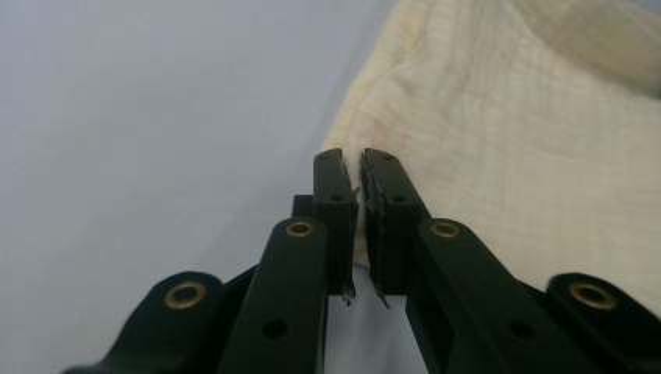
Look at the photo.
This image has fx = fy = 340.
Find the distance between the point at column 150, row 98 and the camera. (Unit: centimetres) 12.5 centimeters.
In this picture, how far from the camera is the point at column 205, row 92 in centimetres? 12.9 centimeters.
I want to know how far the point at column 89, row 83 is from the camera. (Unit: centimetres) 12.6 centimeters.
How far away does the point at column 172, row 156 sit from the point where this was shot in centimetres? 11.6 centimeters.
